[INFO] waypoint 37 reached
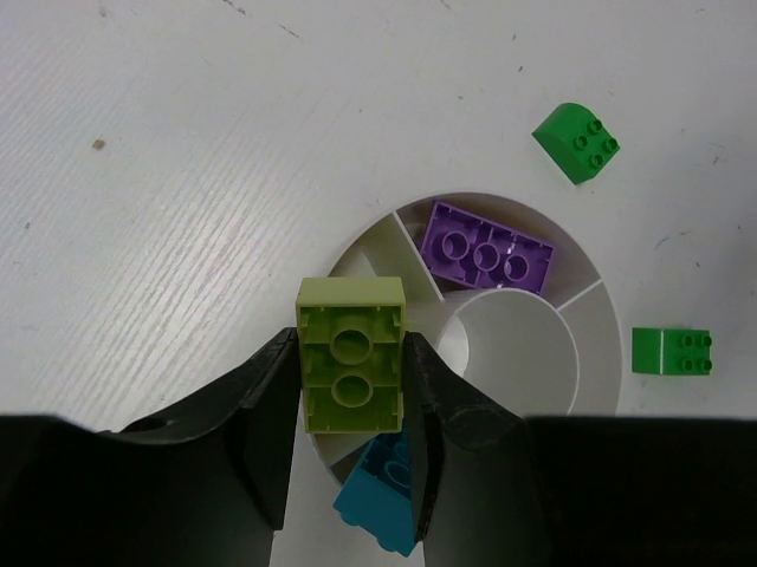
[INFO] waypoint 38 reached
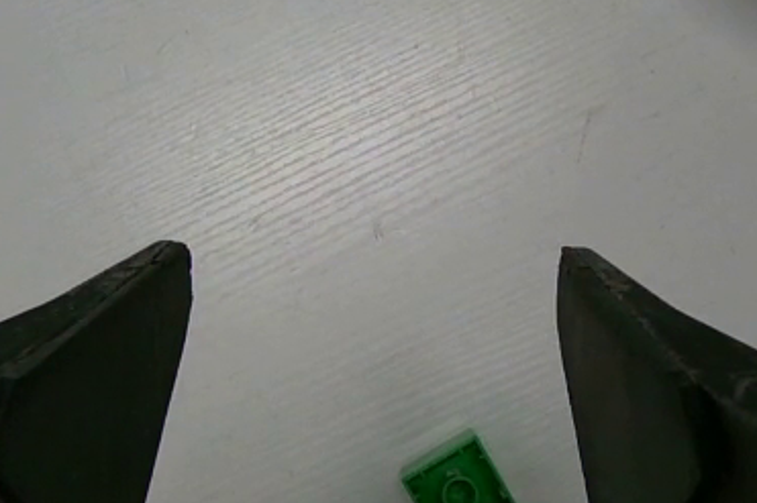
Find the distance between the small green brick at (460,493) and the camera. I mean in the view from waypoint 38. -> Approx. 11 inches.
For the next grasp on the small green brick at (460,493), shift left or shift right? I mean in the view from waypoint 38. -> Right.
